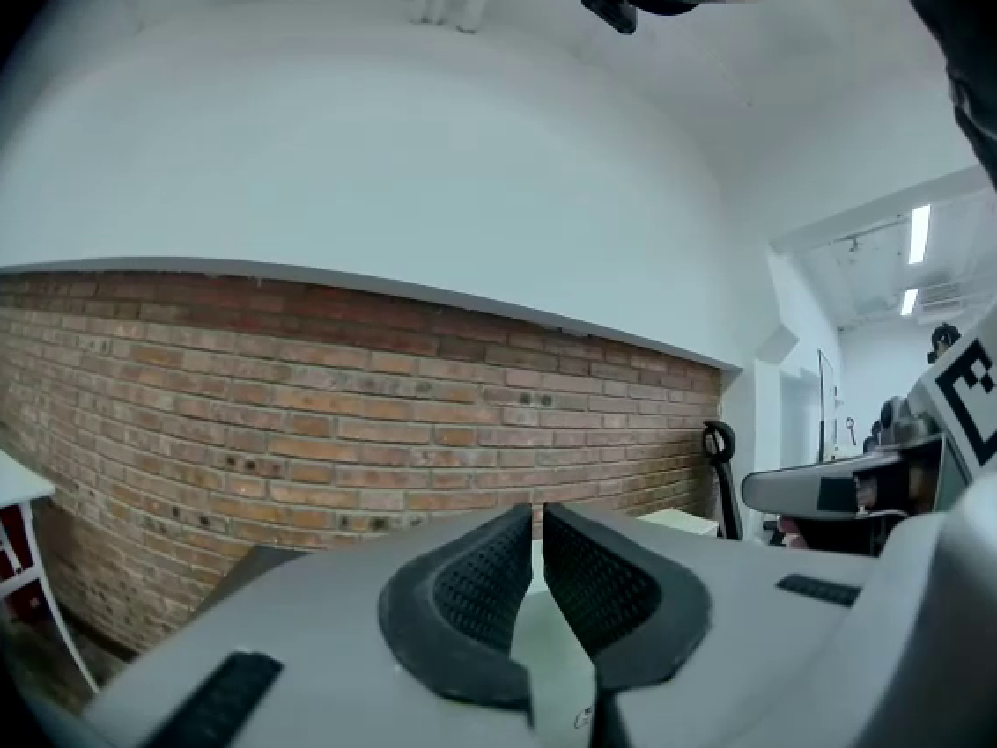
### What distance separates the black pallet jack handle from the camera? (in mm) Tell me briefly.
The distance between the lens and the black pallet jack handle is 992 mm.

